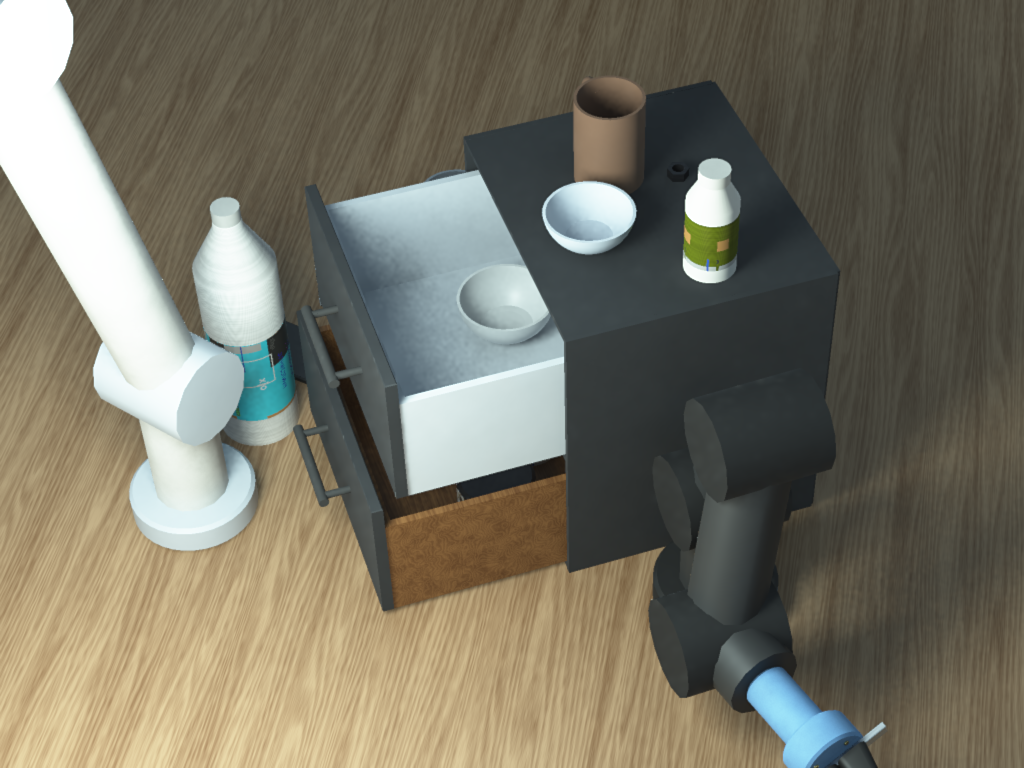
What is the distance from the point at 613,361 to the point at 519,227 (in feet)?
0.577

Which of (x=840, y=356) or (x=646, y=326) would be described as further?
(x=840, y=356)

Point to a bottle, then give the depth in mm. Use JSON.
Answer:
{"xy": [247, 323], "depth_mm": 2120}

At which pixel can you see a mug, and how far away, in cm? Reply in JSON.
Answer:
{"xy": [609, 132], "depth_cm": 195.4}

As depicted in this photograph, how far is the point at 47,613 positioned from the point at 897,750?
87.1 centimetres

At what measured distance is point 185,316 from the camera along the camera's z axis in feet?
7.882

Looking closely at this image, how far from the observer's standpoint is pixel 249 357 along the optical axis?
2.155 m

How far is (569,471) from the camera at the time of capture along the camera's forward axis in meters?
2.001

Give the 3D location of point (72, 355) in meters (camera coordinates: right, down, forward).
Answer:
(-0.512, -0.033, 2.362)

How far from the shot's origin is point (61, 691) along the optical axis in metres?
2.026

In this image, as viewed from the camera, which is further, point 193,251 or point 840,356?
point 193,251

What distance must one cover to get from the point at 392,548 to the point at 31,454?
487mm

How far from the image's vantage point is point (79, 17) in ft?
9.296

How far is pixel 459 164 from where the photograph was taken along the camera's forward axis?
2.585 metres

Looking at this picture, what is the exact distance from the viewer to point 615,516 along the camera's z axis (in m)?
2.073

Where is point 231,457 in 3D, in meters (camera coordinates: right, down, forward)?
(-0.304, 0.080, 2.194)

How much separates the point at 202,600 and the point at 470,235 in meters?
0.475

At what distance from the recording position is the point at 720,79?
2692 mm
